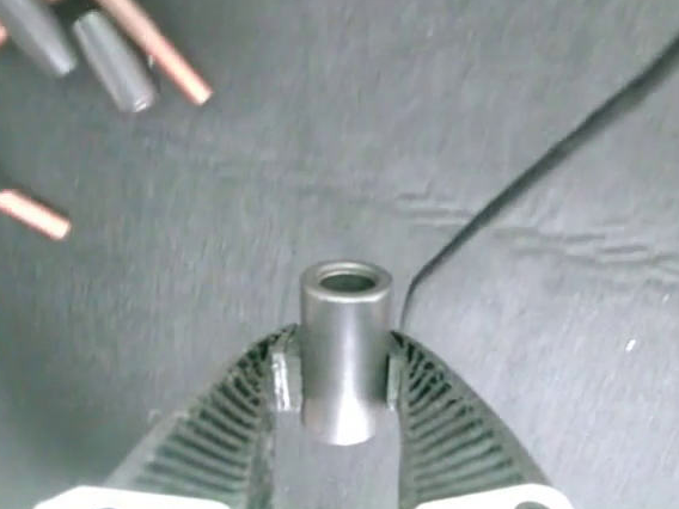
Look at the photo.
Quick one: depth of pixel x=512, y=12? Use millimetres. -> 206 millimetres
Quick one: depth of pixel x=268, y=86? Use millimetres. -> 217 millimetres
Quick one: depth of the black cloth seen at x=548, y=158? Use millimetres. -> 220 millimetres
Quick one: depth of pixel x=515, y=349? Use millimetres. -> 245 millimetres
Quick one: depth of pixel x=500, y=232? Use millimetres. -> 230 millimetres
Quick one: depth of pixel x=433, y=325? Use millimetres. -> 243 millimetres
